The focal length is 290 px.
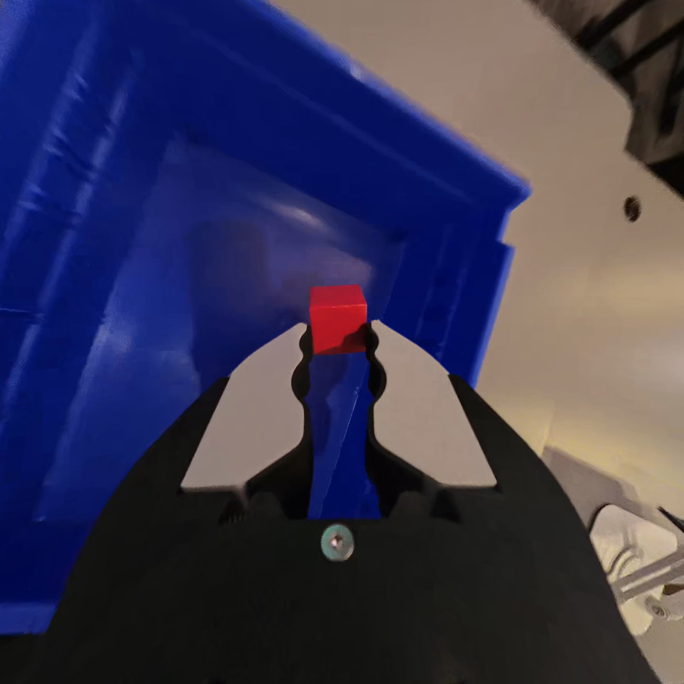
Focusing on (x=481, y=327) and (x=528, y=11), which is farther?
(x=528, y=11)

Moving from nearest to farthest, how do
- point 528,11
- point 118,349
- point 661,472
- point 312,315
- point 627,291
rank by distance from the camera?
point 312,315
point 118,349
point 528,11
point 627,291
point 661,472

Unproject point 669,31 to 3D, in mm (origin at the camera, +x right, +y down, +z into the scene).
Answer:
(1154, -1095, 1011)

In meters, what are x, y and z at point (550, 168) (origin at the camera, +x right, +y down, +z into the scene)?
(0.214, -0.178, 0.295)

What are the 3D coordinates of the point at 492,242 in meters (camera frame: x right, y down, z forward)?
(0.086, -0.057, 0.164)

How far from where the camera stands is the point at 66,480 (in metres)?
0.179

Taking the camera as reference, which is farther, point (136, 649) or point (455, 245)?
point (455, 245)

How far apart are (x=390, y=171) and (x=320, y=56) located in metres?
0.064

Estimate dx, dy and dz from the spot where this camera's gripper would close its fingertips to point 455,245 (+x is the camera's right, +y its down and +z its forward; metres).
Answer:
(0.076, -0.058, 0.045)

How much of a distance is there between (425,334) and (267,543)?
16.0cm

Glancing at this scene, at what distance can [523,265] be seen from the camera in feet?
0.956

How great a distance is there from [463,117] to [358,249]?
0.532 feet

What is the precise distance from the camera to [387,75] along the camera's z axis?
0.765 feet

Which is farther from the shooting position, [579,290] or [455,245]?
[579,290]

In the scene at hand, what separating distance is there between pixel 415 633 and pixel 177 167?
24.4 cm

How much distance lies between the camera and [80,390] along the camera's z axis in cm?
17.7

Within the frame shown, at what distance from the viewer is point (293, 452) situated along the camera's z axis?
0.071m

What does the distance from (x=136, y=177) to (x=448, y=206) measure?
0.613 ft

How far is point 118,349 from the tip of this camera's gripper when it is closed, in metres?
0.147

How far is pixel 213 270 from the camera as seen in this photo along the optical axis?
198 millimetres

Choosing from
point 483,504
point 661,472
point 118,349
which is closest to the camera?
point 483,504

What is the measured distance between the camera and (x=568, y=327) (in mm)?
318

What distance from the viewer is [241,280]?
0.670 feet

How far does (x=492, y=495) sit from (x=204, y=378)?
0.623 feet

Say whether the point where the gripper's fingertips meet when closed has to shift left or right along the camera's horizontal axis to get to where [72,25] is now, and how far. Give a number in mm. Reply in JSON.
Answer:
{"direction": "left", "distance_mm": 96}

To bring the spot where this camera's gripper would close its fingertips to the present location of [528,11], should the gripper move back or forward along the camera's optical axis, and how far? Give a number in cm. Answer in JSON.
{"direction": "forward", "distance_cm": 12.9}

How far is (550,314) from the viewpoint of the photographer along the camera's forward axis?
308 mm
